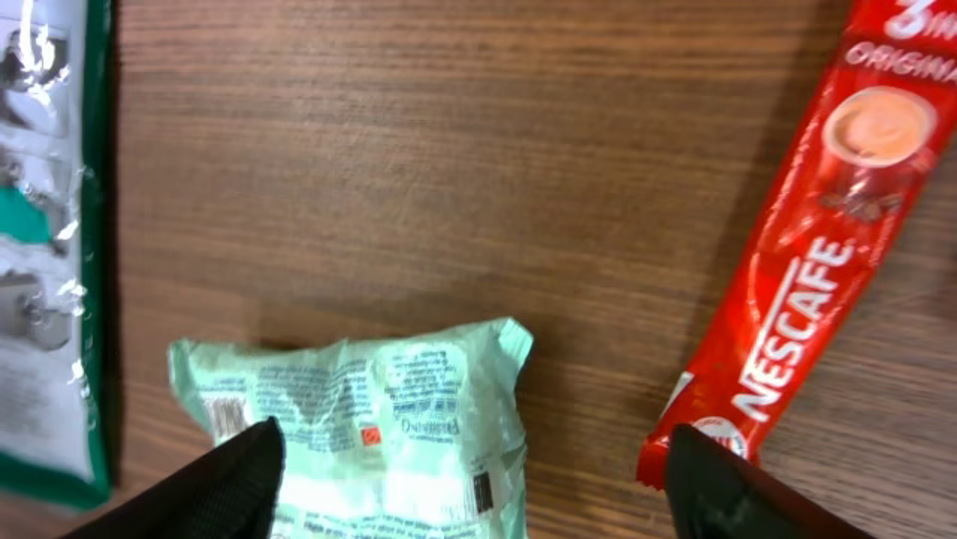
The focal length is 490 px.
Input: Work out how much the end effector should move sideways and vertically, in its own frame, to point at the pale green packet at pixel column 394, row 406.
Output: Left by 2.3 cm and down by 2.1 cm
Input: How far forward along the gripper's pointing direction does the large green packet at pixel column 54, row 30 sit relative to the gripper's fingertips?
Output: 12.3 cm
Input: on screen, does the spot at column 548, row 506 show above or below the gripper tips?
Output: Below
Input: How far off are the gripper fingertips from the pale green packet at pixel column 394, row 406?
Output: 4.7 cm
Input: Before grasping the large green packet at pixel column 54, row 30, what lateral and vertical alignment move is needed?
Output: Left by 15.4 cm and up by 7.7 cm
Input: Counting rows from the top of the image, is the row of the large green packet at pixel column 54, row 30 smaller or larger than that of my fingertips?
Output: Smaller
